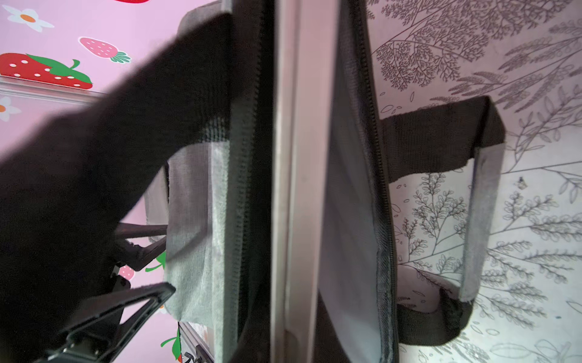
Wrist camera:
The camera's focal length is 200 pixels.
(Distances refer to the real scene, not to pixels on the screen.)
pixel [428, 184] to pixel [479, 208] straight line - 3.4 cm
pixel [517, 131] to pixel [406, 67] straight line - 8.7 cm
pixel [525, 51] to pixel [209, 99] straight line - 18.8 cm
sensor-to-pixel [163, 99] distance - 6.3 cm
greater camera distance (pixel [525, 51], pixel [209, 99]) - pixel [525, 51]
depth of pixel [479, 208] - 13.9 cm
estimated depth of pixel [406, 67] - 17.3 cm
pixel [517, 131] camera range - 12.9 cm
